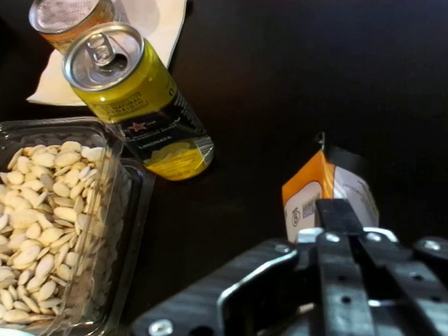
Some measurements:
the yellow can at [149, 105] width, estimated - 55 mm.
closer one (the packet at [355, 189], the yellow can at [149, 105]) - The packet.
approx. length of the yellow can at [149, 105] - 147 mm.
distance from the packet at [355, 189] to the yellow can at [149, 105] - 154 mm.
